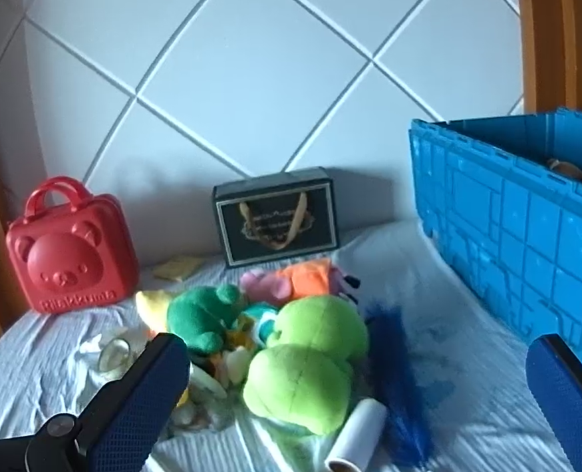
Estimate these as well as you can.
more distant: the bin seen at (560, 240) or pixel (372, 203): pixel (372, 203)
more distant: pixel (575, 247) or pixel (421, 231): pixel (421, 231)
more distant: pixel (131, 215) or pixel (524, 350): pixel (131, 215)
